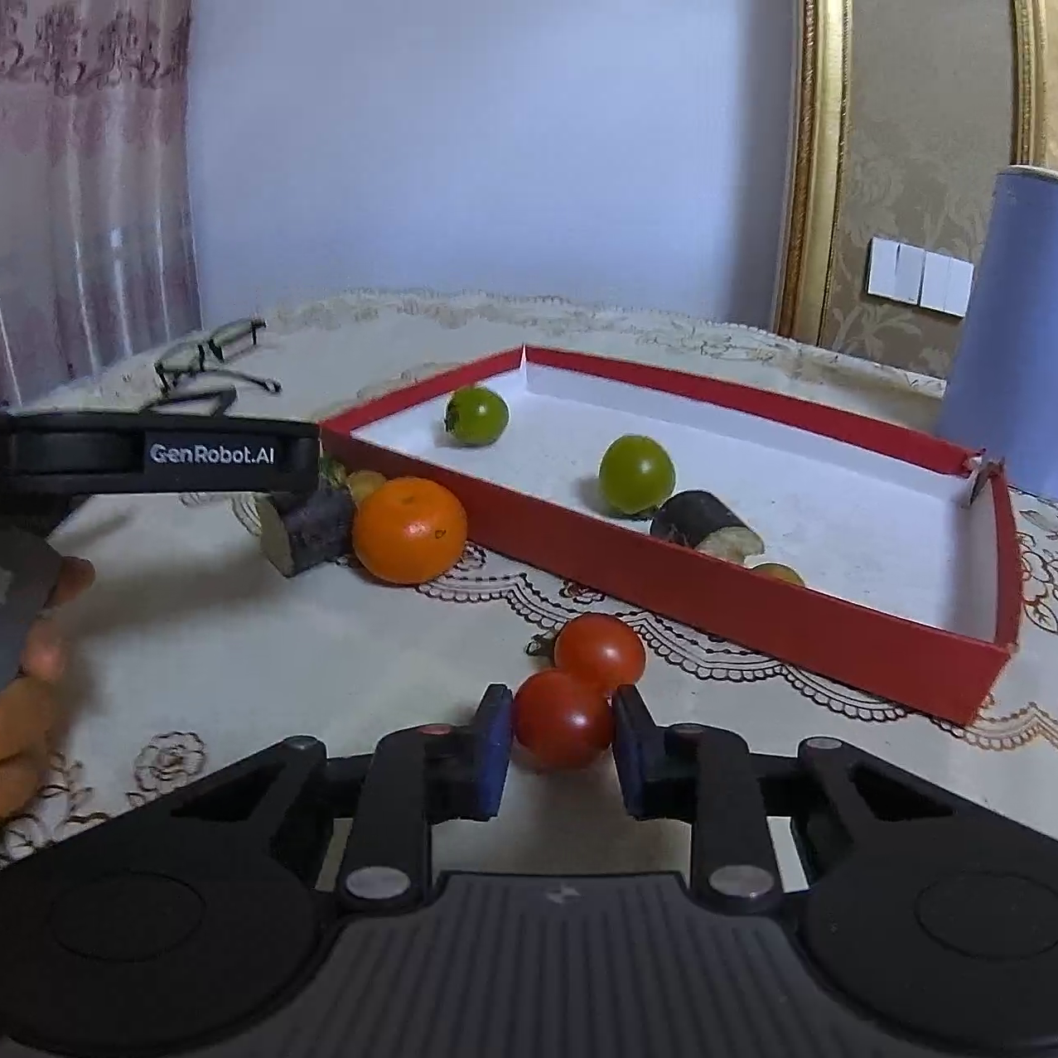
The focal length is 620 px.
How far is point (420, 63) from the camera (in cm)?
83.4
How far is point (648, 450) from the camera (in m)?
0.270
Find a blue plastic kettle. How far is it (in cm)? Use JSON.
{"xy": [1034, 387], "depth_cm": 31.9}
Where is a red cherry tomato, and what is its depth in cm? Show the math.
Position in the image: (560, 716)
Opposite edges: (527, 680), (596, 757)
Size in the image = sqrt((596 - 527)**2 + (757 - 680)**2) = 103 px
Physical size ~ 2.3 cm
Depth = focal length * physical size / size in the image = 620 * 2.3 / 103 = 13.8 cm
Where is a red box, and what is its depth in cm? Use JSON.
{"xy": [850, 488], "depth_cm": 31.7}
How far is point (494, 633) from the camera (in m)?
0.218
